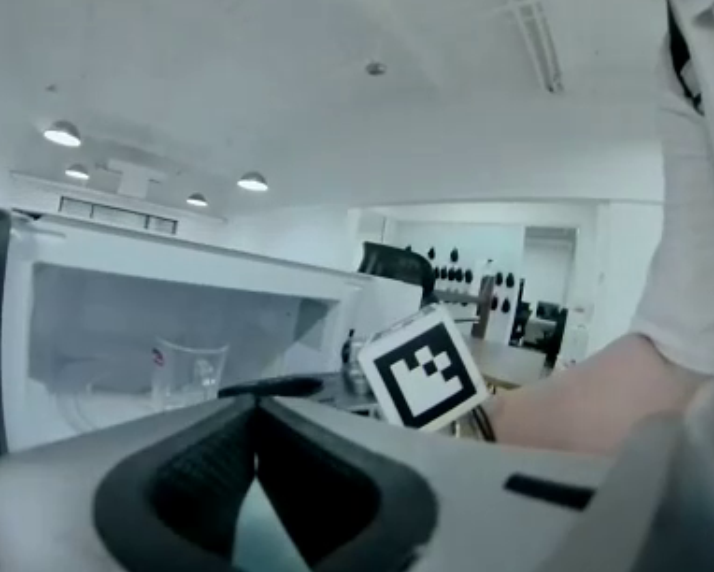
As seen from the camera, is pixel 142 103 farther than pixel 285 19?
Yes

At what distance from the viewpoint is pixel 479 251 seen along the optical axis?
17.214 feet

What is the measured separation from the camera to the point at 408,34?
96.97 inches

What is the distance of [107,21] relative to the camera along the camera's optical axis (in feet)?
4.900

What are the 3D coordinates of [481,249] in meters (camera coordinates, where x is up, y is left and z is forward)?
(0.619, -2.271, 5.235)

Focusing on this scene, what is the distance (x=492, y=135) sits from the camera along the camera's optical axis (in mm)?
3313

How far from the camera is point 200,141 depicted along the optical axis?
14.848 ft

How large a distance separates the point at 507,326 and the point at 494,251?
1288mm

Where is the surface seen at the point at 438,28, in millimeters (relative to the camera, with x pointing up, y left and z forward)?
(2568, -1047, 2352)

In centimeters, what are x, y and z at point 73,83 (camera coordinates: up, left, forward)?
(303.1, 391.4, 208.2)

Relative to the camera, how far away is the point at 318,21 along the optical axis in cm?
229.0

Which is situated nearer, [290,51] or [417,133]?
[290,51]

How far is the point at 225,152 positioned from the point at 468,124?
4.521 meters

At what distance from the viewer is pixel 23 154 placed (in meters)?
2.937

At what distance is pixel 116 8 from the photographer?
140.1 cm

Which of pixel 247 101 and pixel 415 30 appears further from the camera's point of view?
pixel 247 101

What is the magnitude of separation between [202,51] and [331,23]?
1.677m

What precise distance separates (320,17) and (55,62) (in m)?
3.637

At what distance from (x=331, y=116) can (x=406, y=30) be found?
198.1cm

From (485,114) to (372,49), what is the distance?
1.629m

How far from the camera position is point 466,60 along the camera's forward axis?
2787 mm
